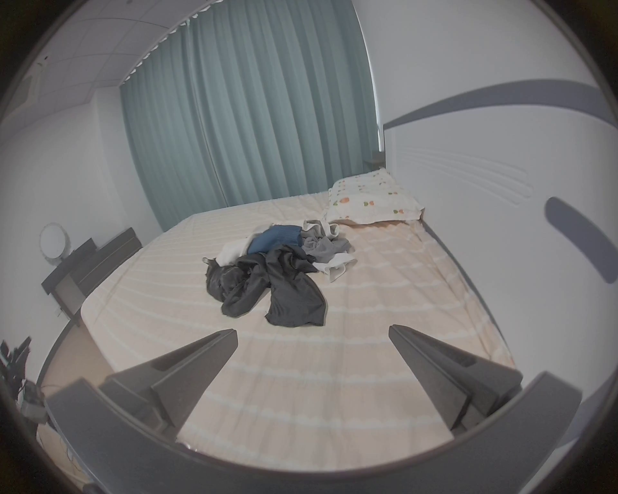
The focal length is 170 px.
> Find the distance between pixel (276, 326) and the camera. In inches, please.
14.3 in.
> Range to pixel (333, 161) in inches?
57.7 in.
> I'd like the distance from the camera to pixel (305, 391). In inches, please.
9.1 in.
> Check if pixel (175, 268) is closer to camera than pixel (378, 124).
Yes.
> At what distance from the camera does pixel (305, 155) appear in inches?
57.1 in.
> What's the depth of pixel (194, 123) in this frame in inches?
53.1 in.
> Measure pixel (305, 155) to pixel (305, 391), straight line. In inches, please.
64.9 in.
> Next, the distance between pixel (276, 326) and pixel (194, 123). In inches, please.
86.6 in.
